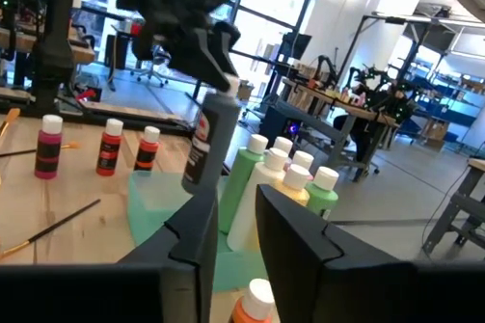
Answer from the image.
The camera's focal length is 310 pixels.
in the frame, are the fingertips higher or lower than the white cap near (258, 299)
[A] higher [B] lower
A

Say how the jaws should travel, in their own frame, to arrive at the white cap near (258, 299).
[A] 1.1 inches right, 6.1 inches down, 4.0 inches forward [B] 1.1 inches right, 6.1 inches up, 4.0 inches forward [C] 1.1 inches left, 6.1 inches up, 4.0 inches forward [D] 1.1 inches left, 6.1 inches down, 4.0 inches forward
A

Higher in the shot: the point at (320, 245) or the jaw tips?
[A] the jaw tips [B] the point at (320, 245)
A

